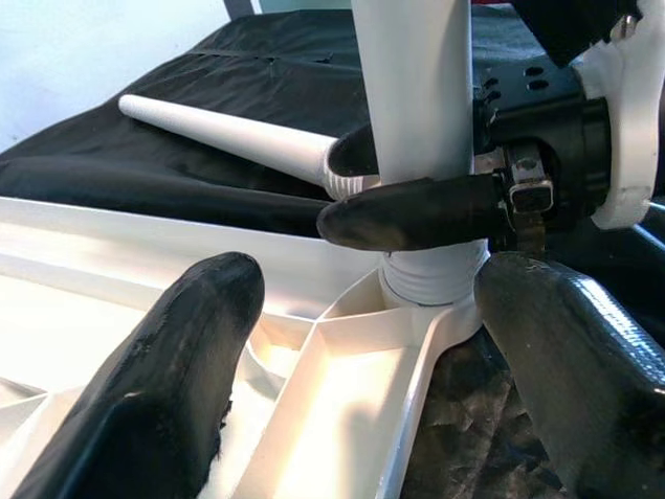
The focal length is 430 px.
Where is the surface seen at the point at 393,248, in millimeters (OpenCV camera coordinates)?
(22, 0, 155)

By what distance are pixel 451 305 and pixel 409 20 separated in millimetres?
114

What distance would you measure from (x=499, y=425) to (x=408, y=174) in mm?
111

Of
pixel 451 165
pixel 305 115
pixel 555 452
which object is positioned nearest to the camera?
pixel 555 452

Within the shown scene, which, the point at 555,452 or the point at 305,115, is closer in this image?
the point at 555,452

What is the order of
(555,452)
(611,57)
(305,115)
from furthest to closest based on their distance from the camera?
(305,115)
(611,57)
(555,452)

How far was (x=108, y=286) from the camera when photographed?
0.249 meters

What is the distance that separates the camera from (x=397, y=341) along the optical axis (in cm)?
19.1

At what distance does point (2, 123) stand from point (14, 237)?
218mm

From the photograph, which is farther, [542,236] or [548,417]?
[542,236]

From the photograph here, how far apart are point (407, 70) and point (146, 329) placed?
0.349ft

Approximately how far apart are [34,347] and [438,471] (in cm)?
22.1

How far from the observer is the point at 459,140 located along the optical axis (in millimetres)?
145

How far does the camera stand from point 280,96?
49.7 cm

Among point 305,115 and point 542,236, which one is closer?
point 542,236

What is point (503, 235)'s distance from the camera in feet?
0.473

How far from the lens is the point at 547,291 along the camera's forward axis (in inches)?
2.87

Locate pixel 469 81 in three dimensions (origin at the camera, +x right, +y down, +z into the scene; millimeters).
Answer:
(45, -56, 138)

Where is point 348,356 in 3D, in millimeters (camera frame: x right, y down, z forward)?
(7, 49, 195)

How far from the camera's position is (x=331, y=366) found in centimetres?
19.4

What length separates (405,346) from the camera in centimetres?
19.1

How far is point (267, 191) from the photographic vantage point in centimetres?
32.3

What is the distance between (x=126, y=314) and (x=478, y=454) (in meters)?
0.195
